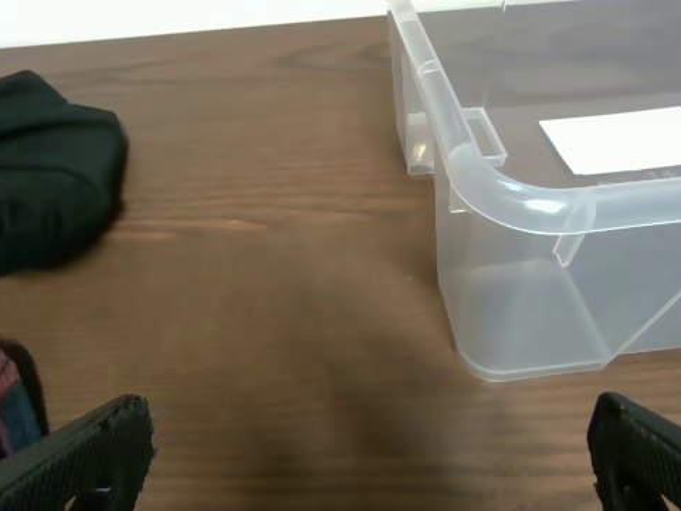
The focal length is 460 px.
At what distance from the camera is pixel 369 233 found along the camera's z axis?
12.09 inches

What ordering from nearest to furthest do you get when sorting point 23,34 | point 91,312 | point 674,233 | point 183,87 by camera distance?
point 674,233
point 91,312
point 183,87
point 23,34

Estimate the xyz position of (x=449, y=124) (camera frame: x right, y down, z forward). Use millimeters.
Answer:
(36, -43, 149)

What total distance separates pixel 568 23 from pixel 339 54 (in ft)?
0.74

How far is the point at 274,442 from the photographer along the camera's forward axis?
22.0 cm

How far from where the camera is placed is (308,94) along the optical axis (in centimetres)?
43.7

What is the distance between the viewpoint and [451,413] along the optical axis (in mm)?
221

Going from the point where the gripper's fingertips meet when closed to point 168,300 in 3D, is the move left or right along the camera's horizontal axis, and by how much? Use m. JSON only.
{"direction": "left", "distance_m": 0.107}

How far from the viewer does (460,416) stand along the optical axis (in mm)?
220

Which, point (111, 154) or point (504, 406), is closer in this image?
point (504, 406)

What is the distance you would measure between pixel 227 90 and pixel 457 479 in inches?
15.65

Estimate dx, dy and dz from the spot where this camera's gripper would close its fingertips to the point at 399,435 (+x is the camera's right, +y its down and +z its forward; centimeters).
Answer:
(2.5, 5.1, 12.2)

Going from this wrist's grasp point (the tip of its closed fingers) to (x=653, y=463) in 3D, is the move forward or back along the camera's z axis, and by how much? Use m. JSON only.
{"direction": "back", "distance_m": 0.023}

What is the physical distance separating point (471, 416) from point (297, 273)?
13.2cm

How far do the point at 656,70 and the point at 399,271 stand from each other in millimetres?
306

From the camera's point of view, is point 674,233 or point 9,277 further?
point 9,277

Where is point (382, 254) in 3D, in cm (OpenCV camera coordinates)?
(2.7, 0.0, 29.4)

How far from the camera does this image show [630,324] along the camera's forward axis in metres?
0.20

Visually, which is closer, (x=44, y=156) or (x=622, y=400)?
(x=622, y=400)

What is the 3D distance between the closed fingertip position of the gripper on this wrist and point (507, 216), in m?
0.07

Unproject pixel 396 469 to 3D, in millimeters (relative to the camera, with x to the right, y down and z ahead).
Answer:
(26, 97, 207)

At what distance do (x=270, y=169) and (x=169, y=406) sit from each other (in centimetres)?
19.4

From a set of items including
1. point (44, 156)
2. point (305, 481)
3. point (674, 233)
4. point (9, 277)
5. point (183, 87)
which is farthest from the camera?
point (183, 87)

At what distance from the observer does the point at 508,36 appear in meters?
0.36

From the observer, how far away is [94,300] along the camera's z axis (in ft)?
0.94

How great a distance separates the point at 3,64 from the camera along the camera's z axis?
53.1cm

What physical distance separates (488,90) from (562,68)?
65 mm
